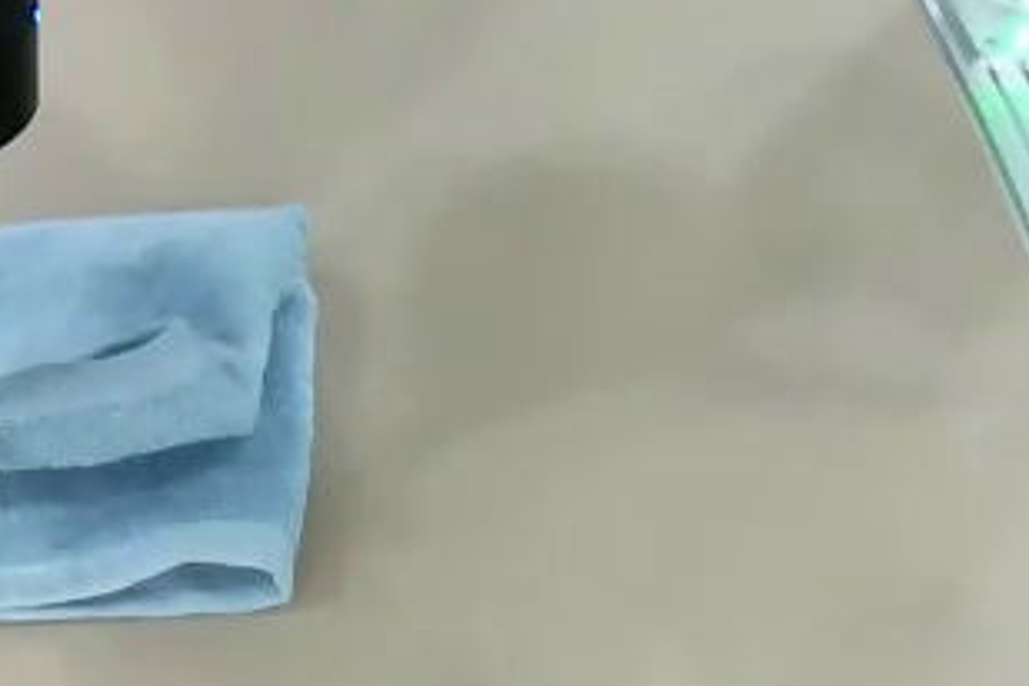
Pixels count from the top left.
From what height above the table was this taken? 39.7 cm
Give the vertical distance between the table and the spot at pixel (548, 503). 0.0 cm
